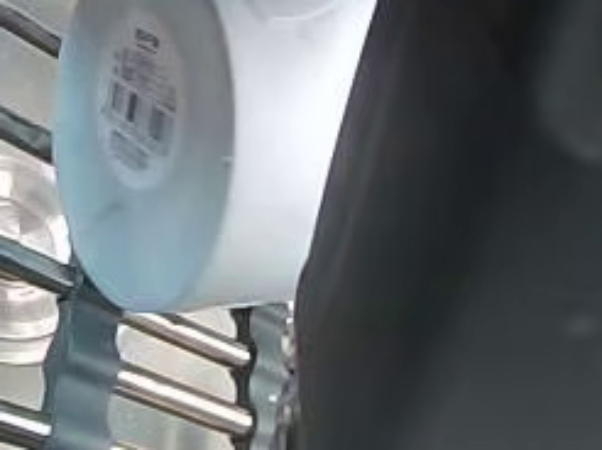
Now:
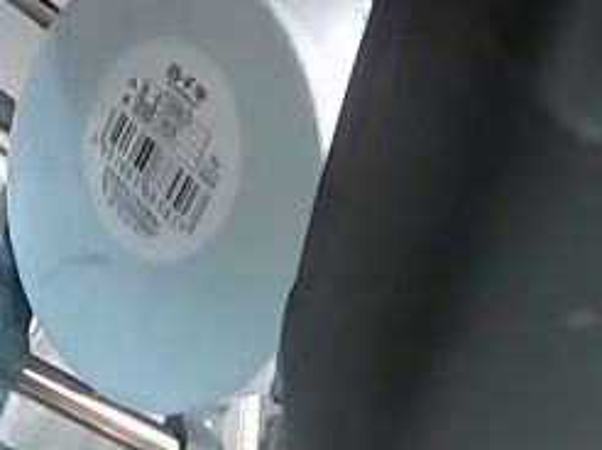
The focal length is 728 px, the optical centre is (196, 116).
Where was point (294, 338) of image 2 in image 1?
on the gripper
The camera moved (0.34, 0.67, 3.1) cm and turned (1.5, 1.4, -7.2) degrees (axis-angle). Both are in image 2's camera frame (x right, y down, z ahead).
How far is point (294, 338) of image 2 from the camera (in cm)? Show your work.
Match in image 1: it moves with the camera, so can't triangulate
Estimated depth ~ 6.8 cm
